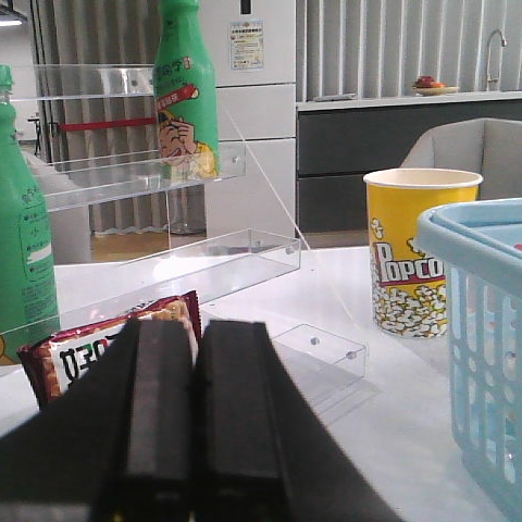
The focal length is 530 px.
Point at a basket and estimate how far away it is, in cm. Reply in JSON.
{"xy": [489, 327], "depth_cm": 33.9}
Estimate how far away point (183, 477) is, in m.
0.069
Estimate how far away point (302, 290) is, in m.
0.770
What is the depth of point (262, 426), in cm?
7.6
